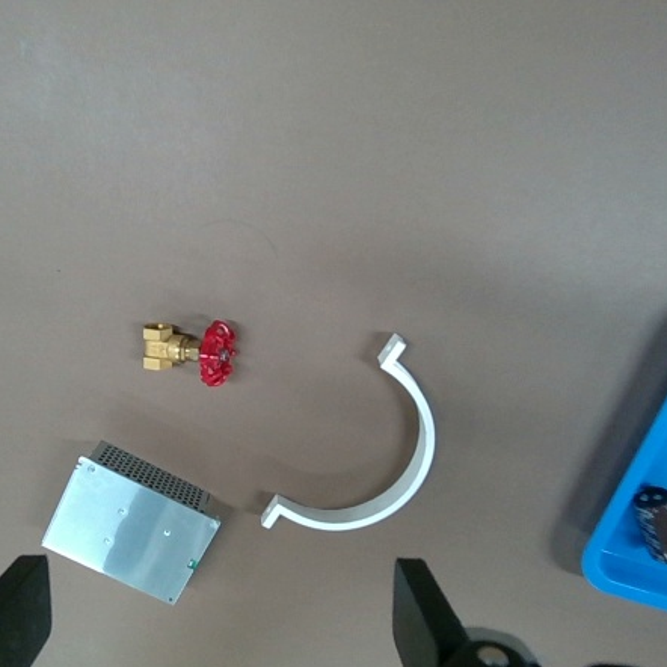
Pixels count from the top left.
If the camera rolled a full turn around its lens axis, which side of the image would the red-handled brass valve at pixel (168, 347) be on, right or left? left
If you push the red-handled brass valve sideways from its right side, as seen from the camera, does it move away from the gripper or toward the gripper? away from the gripper
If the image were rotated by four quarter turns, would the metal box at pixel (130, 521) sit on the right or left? left
